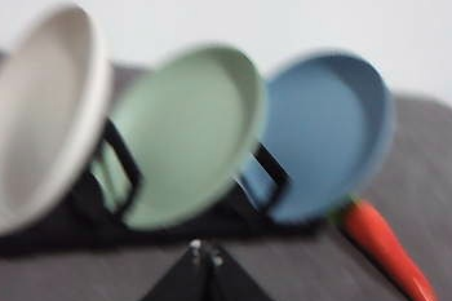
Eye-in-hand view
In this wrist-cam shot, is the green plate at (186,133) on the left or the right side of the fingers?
left

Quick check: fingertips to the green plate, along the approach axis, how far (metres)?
0.431

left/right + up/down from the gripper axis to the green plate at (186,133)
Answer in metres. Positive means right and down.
-0.020, 0.120

